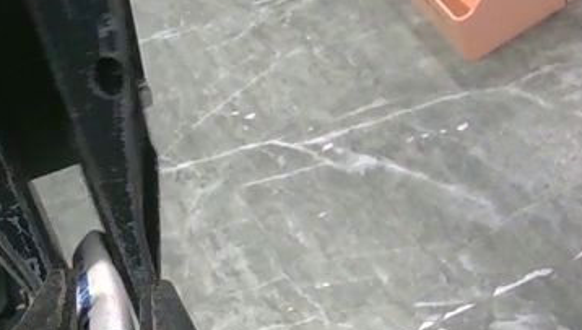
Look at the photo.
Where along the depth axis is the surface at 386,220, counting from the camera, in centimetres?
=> about 43.9 centimeters
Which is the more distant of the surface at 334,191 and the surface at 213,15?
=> the surface at 213,15
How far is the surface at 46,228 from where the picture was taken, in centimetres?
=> about 16.6 centimeters
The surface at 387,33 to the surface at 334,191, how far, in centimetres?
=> about 12.1 centimeters
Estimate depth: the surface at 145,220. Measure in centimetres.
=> about 17.2 centimeters
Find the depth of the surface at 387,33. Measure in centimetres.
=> about 50.7 centimeters
